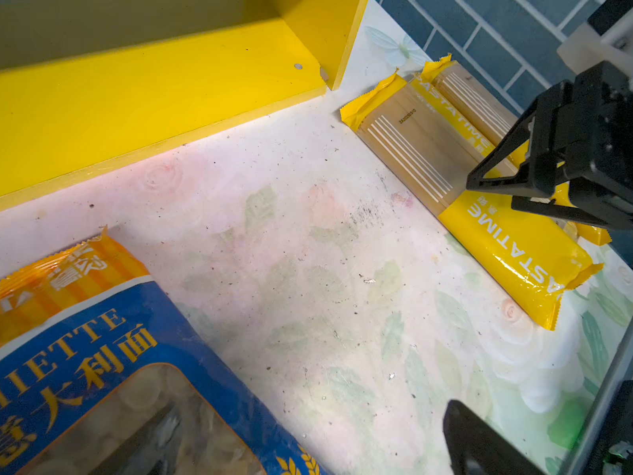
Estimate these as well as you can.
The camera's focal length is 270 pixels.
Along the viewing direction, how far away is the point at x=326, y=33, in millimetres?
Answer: about 318 mm
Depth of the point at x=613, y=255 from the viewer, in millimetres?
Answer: about 360 mm
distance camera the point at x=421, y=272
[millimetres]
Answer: about 270 mm
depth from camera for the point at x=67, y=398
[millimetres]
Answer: about 115 mm
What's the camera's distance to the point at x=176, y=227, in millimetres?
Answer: about 225 mm
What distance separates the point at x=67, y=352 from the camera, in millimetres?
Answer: about 124 mm
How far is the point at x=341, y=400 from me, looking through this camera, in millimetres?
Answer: about 200 mm
